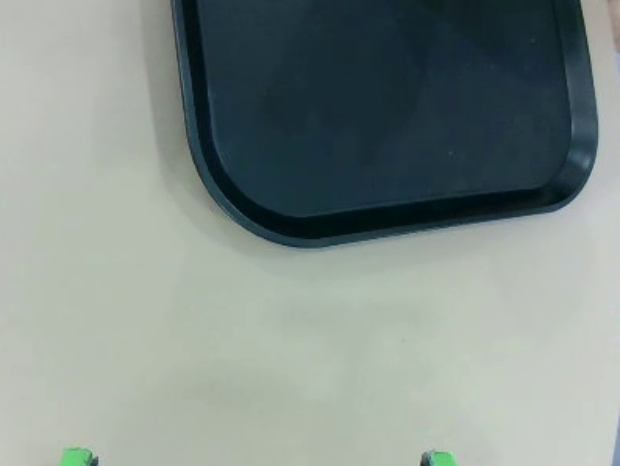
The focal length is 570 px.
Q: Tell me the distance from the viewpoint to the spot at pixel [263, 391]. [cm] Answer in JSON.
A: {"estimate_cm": 28.8}
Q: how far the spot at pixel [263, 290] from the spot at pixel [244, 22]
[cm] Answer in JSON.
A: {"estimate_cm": 13.5}
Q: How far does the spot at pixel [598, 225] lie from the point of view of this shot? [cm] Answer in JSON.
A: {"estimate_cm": 37.4}
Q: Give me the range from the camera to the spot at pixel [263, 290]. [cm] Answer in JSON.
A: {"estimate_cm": 28.4}
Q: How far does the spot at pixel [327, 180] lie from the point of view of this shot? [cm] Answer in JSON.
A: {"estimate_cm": 28.6}
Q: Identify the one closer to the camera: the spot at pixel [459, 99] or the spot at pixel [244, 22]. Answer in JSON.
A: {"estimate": "spot at pixel [244, 22]"}
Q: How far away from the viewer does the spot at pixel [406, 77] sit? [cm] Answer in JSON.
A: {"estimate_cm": 30.0}
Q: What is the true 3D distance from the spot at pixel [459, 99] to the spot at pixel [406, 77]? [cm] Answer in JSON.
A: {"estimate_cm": 3.7}
